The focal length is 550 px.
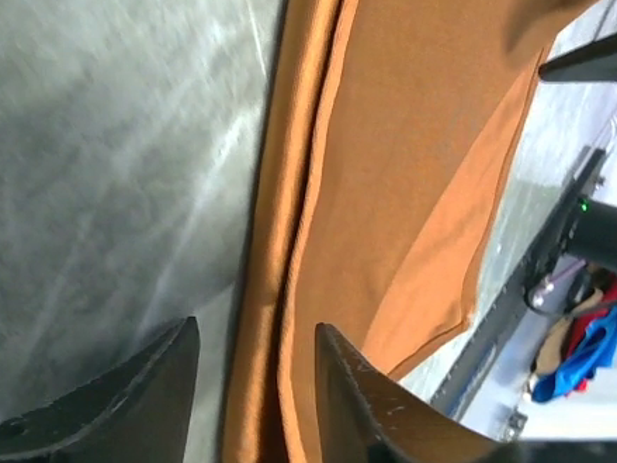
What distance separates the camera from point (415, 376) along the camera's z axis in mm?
357

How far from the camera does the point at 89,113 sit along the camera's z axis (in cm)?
10.4

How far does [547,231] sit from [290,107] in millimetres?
469

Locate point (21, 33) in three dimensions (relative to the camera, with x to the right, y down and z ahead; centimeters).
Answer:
(-4.7, -3.3, 8.9)

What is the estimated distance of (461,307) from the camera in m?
0.360

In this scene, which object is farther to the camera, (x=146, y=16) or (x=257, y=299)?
(x=257, y=299)

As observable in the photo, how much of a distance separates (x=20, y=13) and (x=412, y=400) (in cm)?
9.1

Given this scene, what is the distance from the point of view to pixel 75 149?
0.342 feet

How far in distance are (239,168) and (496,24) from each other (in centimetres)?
15.4

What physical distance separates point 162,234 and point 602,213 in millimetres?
546

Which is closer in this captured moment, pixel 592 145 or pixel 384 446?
pixel 384 446

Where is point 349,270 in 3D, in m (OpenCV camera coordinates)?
(0.015, 0.015, 0.208)

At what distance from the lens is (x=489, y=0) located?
0.229 meters

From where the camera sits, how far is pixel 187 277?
143 mm

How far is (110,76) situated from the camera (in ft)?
0.346

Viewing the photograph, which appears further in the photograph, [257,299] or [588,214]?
[588,214]

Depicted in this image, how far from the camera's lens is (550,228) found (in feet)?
1.801

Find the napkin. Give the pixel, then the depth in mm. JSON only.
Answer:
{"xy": [418, 140], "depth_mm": 219}
